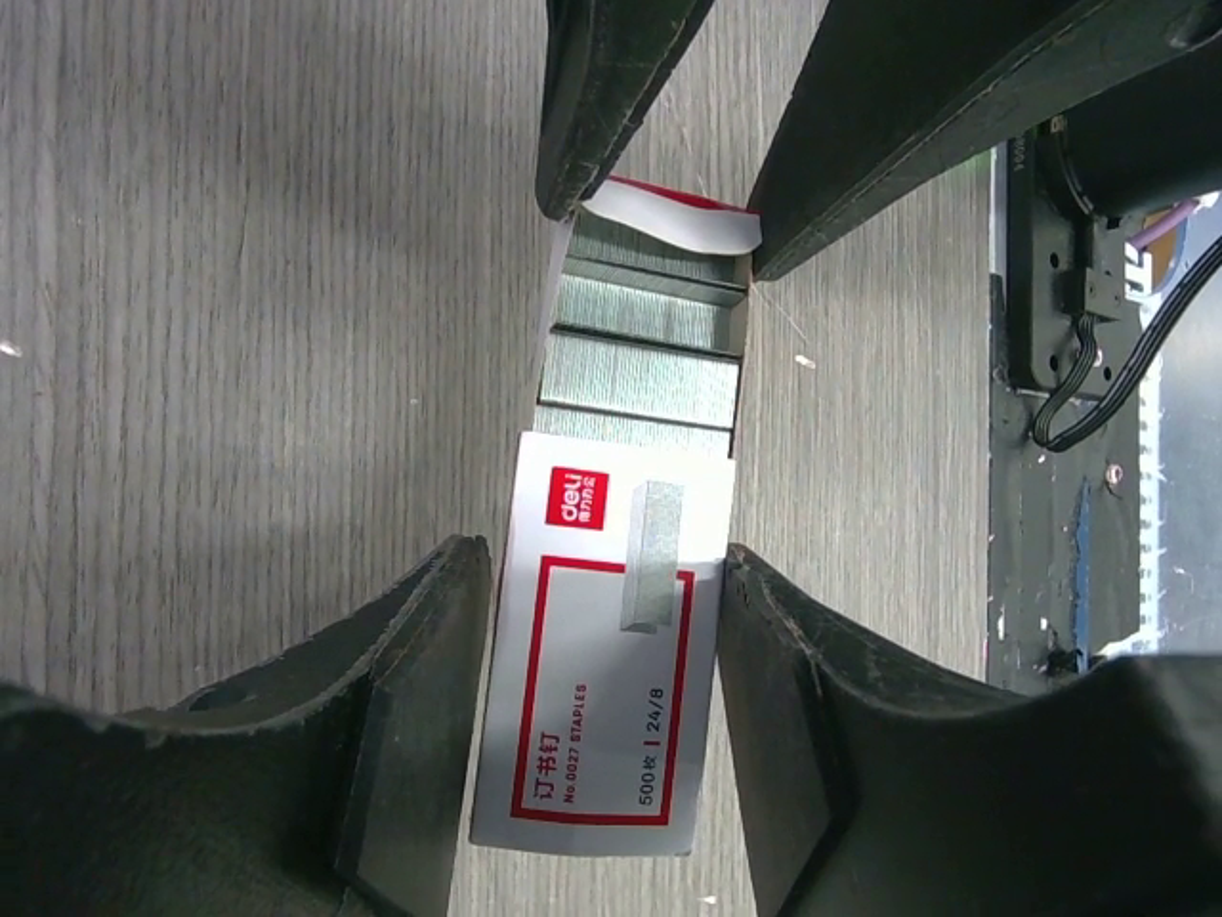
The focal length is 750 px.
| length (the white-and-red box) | 7 cm |
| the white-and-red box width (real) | 4 cm |
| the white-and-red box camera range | 12 cm |
